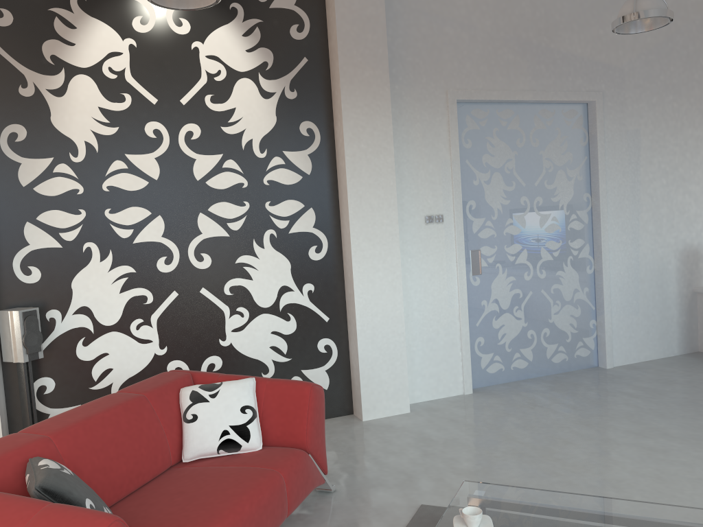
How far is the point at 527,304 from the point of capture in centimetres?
547

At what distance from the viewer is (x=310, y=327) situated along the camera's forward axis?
468cm

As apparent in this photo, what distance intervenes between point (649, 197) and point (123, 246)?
4.73 metres

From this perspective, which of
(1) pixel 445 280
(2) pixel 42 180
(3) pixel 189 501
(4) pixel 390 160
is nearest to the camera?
(3) pixel 189 501

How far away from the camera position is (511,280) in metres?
5.41

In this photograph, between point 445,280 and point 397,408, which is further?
point 445,280

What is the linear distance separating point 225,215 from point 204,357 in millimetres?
1042

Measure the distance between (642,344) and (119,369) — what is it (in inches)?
185

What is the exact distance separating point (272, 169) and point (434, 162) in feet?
4.47

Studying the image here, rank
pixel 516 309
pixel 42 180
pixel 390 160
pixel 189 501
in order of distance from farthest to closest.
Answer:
pixel 516 309
pixel 390 160
pixel 42 180
pixel 189 501

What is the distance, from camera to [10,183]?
394cm

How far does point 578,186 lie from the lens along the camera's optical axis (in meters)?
5.62

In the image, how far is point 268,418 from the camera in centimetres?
320

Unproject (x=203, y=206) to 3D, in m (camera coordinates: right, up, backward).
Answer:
(-1.06, 0.41, -4.37)

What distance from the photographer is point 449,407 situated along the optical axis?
4.83 metres

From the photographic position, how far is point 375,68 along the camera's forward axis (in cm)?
457

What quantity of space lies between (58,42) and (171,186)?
116cm

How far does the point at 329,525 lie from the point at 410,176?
2804mm

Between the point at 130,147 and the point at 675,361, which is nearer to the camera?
the point at 130,147

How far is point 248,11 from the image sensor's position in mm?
4428

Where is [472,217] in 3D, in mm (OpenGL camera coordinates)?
(1044, 393, -5246)

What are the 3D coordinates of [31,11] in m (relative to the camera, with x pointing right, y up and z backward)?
(-2.07, 1.64, -3.95)

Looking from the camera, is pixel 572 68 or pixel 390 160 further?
pixel 572 68
